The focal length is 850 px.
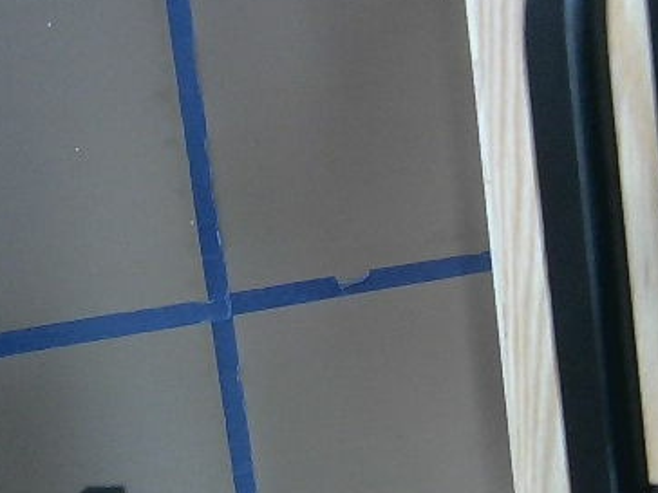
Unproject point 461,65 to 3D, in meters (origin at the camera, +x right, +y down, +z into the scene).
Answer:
(0.060, -0.082, 0.390)

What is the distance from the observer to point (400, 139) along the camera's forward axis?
1.257ft

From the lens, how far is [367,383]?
38.6cm

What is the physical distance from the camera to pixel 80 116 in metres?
0.341

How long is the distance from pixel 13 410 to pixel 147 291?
0.237 ft

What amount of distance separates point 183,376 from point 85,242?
7.0cm

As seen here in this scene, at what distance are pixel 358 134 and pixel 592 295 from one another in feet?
0.843

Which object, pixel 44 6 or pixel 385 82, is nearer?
pixel 44 6

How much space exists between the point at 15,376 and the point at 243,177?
12.4 centimetres

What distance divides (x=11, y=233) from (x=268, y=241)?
0.105 metres

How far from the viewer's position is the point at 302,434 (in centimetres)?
37.8

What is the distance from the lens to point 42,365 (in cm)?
34.1

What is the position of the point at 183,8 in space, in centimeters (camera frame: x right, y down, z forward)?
(-5.9, -9.7, 35.1)

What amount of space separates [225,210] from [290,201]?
0.095 feet

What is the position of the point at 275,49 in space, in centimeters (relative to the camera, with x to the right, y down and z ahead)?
(-2.3, -8.3, 36.3)

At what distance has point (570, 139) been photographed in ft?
0.417

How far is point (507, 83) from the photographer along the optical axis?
248 millimetres

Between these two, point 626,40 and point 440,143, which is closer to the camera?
point 626,40

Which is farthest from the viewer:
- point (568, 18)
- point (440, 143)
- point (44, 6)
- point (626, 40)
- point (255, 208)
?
point (440, 143)

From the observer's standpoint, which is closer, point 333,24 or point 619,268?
point 619,268

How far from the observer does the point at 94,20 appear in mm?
340

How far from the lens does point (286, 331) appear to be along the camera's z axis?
372 mm

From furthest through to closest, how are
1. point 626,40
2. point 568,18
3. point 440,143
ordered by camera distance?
point 440,143
point 626,40
point 568,18
